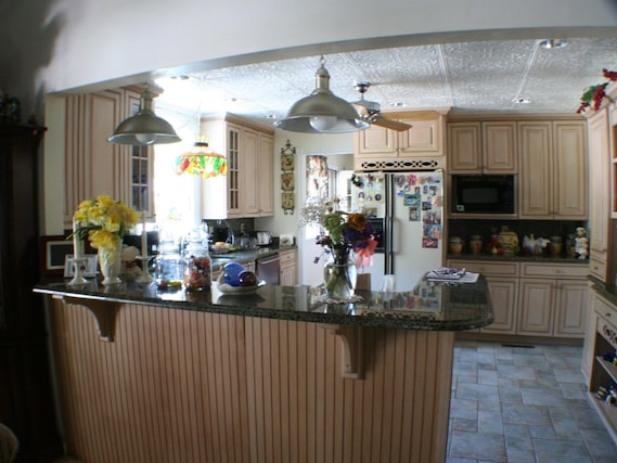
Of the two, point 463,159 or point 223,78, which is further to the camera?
point 463,159

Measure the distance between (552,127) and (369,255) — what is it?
3.57m

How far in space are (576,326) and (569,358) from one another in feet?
1.34

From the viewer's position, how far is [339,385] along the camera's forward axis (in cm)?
167

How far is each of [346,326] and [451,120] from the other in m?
3.58

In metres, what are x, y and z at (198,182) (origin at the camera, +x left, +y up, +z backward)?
(1.13, 0.51, -4.43)

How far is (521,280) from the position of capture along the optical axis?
4.19m

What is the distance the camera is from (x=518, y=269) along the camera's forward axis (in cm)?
419

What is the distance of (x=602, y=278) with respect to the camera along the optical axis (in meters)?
2.91

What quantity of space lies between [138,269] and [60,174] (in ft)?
2.37

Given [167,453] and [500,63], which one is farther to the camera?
[500,63]

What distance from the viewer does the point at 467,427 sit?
2.69 meters

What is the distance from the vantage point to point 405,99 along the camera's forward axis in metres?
3.93

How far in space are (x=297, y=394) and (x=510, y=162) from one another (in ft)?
12.0

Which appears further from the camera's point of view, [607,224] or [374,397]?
[607,224]

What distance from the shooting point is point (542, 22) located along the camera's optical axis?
5.03ft

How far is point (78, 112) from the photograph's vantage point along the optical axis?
2532mm

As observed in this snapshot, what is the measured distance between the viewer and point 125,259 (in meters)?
2.24

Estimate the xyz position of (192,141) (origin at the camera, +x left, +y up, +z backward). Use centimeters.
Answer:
(117, 91, -431)

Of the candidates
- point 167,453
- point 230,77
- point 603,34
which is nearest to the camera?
point 603,34

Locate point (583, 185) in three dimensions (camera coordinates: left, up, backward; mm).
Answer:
(-2751, 455, -4237)

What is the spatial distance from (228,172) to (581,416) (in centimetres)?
362

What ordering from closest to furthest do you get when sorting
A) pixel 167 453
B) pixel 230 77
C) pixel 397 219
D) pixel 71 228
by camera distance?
pixel 167 453 < pixel 71 228 < pixel 230 77 < pixel 397 219
